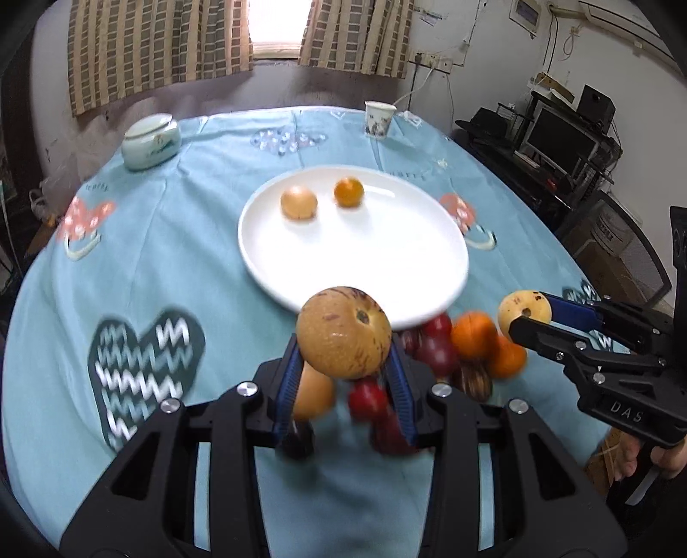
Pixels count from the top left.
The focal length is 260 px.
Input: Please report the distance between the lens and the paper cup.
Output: About 50.9 cm
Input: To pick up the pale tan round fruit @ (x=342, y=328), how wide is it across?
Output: About 3.9 cm
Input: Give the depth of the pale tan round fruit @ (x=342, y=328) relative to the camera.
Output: About 9.8 cm
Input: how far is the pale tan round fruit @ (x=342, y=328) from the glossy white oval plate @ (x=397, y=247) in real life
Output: About 22.6 cm
